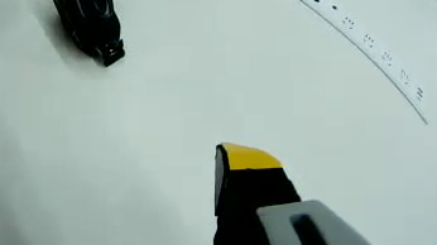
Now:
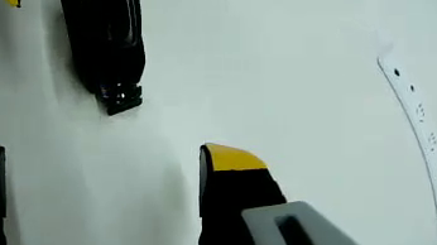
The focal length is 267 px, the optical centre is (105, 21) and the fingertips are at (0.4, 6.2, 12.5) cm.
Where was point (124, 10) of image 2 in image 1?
out of view
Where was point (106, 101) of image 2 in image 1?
[102, 57]
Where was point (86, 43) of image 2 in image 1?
[81, 20]
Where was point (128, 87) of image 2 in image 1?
[113, 44]
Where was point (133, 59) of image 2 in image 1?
[112, 25]
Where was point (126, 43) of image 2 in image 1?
[106, 15]
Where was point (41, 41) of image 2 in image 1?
[41, 34]
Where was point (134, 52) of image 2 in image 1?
[112, 20]
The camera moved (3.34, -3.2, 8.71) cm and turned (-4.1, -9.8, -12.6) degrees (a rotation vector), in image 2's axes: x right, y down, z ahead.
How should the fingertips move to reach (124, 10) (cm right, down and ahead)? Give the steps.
Match in image 1: out of view, so can't triangulate
Depth ≈ 14.7 cm
Right of the camera = (x − centre x) × depth / focal length = (124 − 105) × 14.7 / 267 = 1.0 cm
Down from the camera = (y − centre y) × depth / focal length = (10 − 21) × 14.7 / 267 = -0.6 cm
From the fingertips = (right, down, depth) − fingertips = (1.0, -0.6, 14.7) − (0.4, 6.2, 12.5) = (0.6, -6.8, 2.2) cm
Between the fingers? no
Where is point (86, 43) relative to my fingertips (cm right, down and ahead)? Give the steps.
Match in image 1: (81, 20)
Lens distortion: small
Without the rotation = (81, 20) rotated by (4.1, 9.8, 12.6) degrees = (129, 1)
Parallax in x = 129 − 86 = 43 px
Pixels from centre = 129 − 105 = 24 px
Depth = (focal length × move right − pixels from centre × move ahead) / parallax = (267 × 3.34 − 24 × 8.71) / 43 = (891.78 − 209.04) / 43 = 682.74 / 43 = 15.9 cm
Right of the camera = (x − centre x) × depth / focal length = (86 − 105) × 15.9 / 267 = -1.1 cm
Down from the camera = (y − centre y) × depth / focal length = (43 − 21) × 15.9 / 267 = 1.3 cm
From the fingertips = (right, down, depth) − fingertips = (-1.1, 1.3, 15.9) − (0.4, 6.2, 12.5) = (-1.5, -4.9, 3.4) cm
Between the fingers? no
